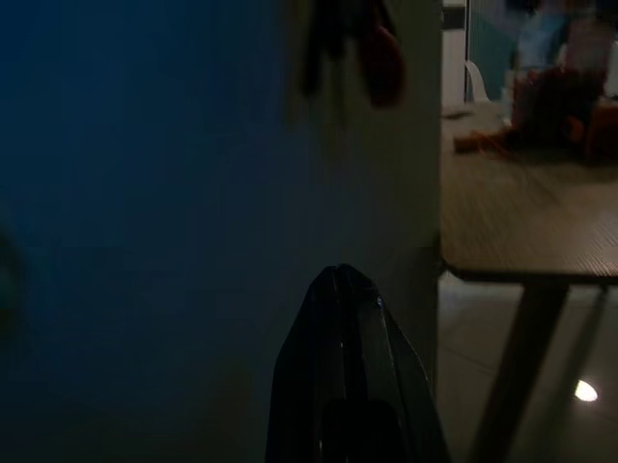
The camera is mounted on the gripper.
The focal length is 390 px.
Relative to the camera, the surface at <427, 398> sits at a depth of 7 centimetres.
The Euclidean distance from the surface at <427, 398> to the surface at <365, 372> measures 1 centimetre.
The direct distance between the surface at <588, 232> and the surface at <415, 404> works out to 48 centimetres.
The distance from the camera to the surface at <378, 321> is 8 centimetres.
Measured from the camera, the surface at <588, 232> sits behind the surface at <440, 449> by 37 centimetres.
In the real scene, the surface at <533, 198> and the surface at <440, 449> are separated by 56 centimetres, point to point.
When the surface at <533, 198> and the surface at <415, 404> are compared by camera distance, the farther is the surface at <533, 198>.
